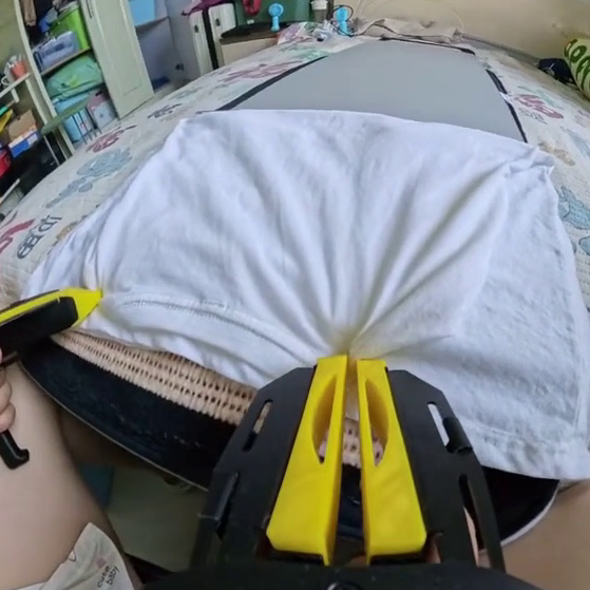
- Q: distance between the point at (x=139, y=258) and the point at (x=511, y=274), in cm? Round it.
- About 41 cm, straight-line.
- Give an estimate of the distance between the point at (x=129, y=242) and the point at (x=491, y=325). (in cm) Round it.
- My estimate is 41 cm.
- Which of the point at (x=527, y=525) or the point at (x=129, y=242) is the shorter distance from the camera?
- That would be the point at (x=527, y=525).
- Quick one: depth of the point at (x=522, y=281), in cm? Round it.
- I'd estimate 25 cm.
- Measure the point at (x=522, y=281) to the point at (x=276, y=215), straight line. (in cm) Round it.
- The distance is about 27 cm.
- closer to camera: the point at (x=276, y=215) or the point at (x=511, y=274)?
- Looks like the point at (x=511, y=274).
- Which has the lower depth value, the point at (x=491, y=325) or the point at (x=139, y=258)?
- That's the point at (x=491, y=325).
